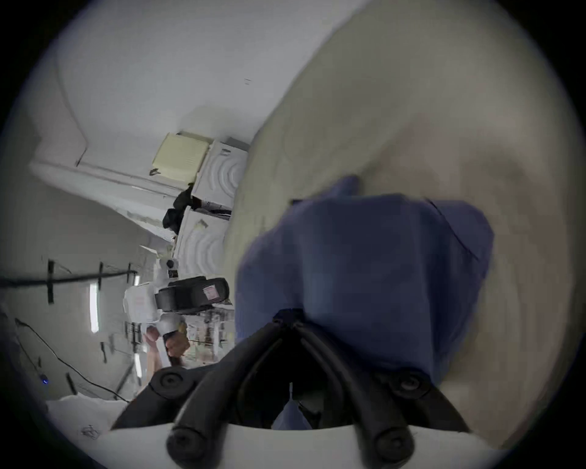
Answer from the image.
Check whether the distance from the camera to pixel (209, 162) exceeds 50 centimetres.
Yes.
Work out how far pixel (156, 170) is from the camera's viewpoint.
It's 124.0 centimetres away.
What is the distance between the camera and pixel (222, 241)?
That's 117.8 centimetres.
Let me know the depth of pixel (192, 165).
About 112.7 centimetres.
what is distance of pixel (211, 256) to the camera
Roughly 114.0 centimetres.
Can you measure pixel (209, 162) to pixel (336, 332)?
It's about 144.3 centimetres.
